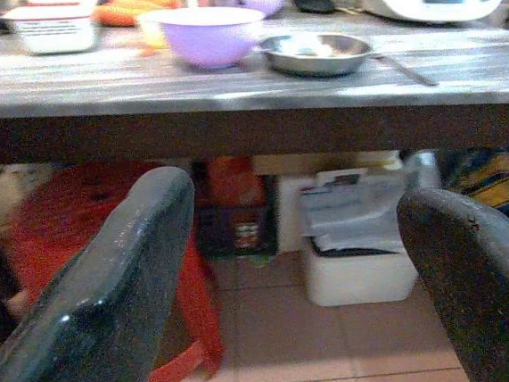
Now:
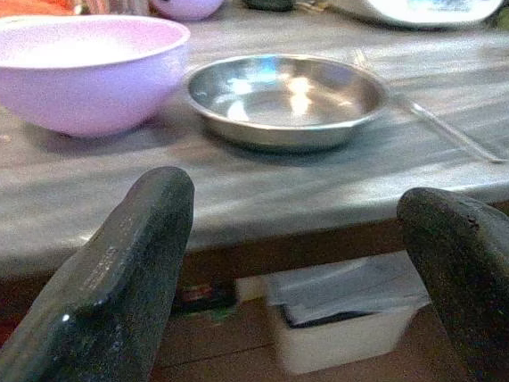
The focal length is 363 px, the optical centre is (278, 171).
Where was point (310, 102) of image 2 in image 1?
[329, 54]
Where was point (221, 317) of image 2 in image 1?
[264, 261]
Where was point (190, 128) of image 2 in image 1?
[260, 66]
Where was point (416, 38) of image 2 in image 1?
[423, 31]
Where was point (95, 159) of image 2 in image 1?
[212, 75]
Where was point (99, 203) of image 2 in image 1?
[218, 87]
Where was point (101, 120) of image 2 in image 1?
[217, 54]
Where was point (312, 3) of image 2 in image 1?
[351, 8]
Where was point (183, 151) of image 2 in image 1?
[256, 74]
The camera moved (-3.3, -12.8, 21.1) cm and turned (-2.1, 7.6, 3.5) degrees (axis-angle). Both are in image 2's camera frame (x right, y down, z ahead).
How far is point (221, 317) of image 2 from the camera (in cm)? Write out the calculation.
In image 1: (264, 261)
Lens distortion: small
Corrected for the turn = (264, 261) rotated by (2.1, -7.6, -3.5) degrees = (221, 250)
Disparity in y = 250 - 317 = -67 px
Pixels from centre = 250 - 171 = 79 px
Depth = (focal length * move down - pixels from centre * move ahead) / disparity = (363 * (-12.8) - 79 * 21.1) / (-67) = (-4646.4 - 1666.9) / (-67) = -6313.3 / (-67) = 94.2 cm
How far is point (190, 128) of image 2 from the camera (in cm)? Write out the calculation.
In image 1: (260, 66)
Lens distortion: small
Corrected for the turn = (260, 66) rotated by (2.1, -7.6, -3.5) degrees = (204, 52)
Disparity in y = 52 - 128 = -76 px
Pixels from centre = 52 - 171 = -119 px
Depth = (focal length * move down - pixels from centre * move ahead) / disparity = (363 * (-12.8) - (-119) * 21.1) / (-76) = (-4646.4 - (-2510.9)) / (-76) = -2135.5 / (-76) = 28.1 cm
